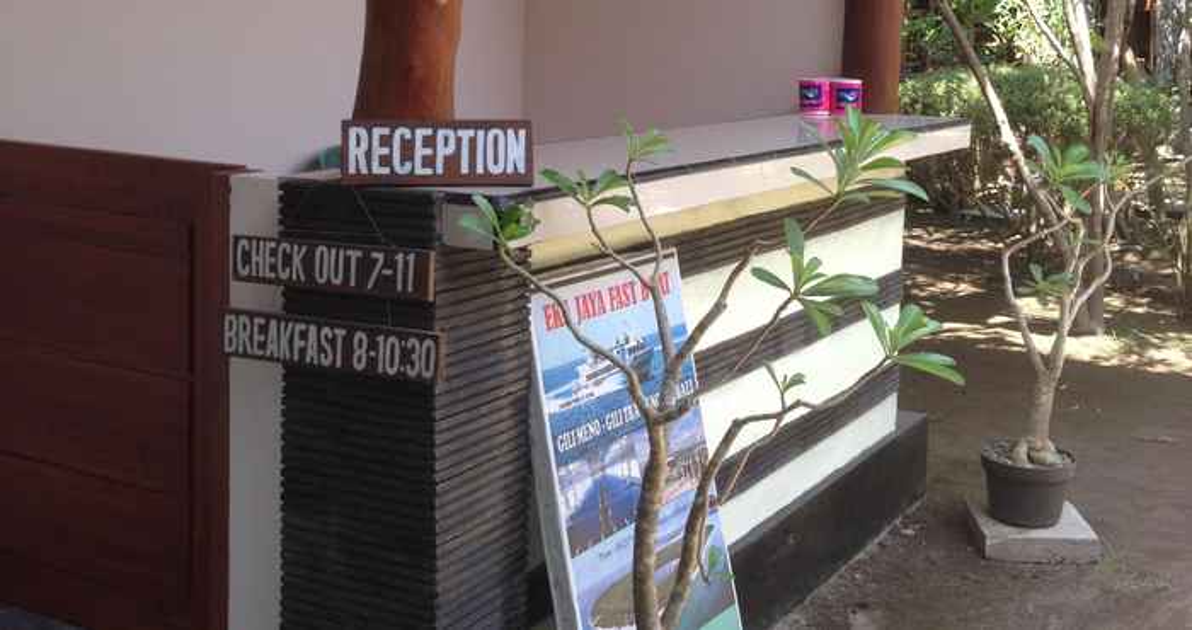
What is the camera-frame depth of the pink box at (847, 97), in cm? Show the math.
Edges: (840, 77), (840, 113)
Physical span parallel to the image plane: about 14.5 cm
Span in pixels = 113 - 77 = 36 px
Focal length: about 1520 px
Distance = focal length * physical span / span in pixels = 1520 * 14.5 / 36 = 612.2 cm
